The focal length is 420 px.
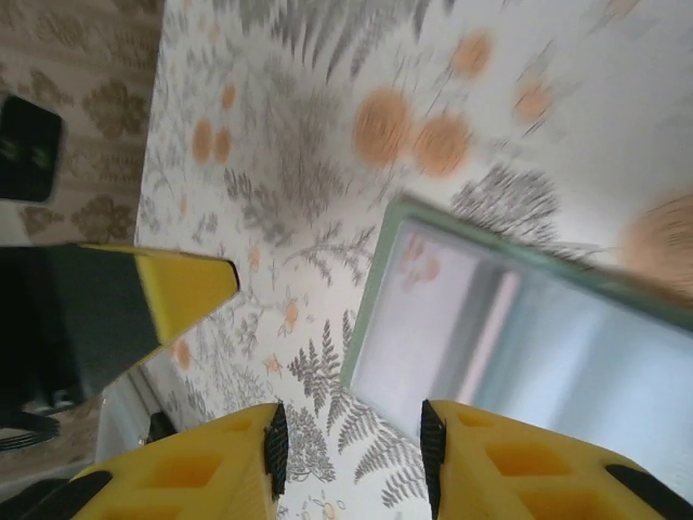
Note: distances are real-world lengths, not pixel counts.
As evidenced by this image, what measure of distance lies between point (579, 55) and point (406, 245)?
103 mm

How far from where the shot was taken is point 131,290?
160 millimetres

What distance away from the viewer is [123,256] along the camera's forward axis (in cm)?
16.0

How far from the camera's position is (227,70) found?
342 mm

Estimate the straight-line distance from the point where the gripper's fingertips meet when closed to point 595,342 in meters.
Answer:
0.099

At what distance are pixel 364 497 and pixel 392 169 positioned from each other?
0.585ft

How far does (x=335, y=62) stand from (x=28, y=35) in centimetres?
38.9

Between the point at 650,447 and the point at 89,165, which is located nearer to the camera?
the point at 650,447

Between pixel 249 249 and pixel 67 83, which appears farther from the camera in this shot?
pixel 67 83

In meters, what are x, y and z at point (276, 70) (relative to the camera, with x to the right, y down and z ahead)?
(-0.050, -0.130, 0.291)

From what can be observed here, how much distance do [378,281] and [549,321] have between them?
0.290 feet

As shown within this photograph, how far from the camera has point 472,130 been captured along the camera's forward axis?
183 millimetres

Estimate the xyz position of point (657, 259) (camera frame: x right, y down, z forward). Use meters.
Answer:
(0.100, 0.000, 0.135)

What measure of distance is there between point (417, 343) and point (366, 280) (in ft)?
0.156

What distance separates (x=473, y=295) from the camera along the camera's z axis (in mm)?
174

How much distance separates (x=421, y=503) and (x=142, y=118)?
1.730 feet

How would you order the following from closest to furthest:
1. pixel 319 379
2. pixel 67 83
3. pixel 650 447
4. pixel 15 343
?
pixel 650 447 < pixel 15 343 < pixel 319 379 < pixel 67 83

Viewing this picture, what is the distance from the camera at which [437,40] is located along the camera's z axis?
195 millimetres

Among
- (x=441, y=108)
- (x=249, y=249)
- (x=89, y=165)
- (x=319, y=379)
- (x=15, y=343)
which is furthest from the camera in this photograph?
(x=89, y=165)

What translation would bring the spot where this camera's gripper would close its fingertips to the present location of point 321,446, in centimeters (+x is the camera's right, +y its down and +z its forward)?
(-1.9, 7.9, 16.5)

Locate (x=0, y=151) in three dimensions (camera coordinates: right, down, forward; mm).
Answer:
(-135, -42, 161)

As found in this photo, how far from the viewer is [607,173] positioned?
0.477 ft

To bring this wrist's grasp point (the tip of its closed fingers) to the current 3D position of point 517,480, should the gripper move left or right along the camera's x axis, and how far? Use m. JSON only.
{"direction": "right", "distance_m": 0.022}

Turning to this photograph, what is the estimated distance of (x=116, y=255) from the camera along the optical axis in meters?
0.160

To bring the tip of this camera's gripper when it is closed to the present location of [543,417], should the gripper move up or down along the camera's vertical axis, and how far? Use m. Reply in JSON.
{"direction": "down", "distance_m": 0.024}

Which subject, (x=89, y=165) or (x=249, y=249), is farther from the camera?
(x=89, y=165)

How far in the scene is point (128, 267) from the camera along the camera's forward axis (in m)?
0.160
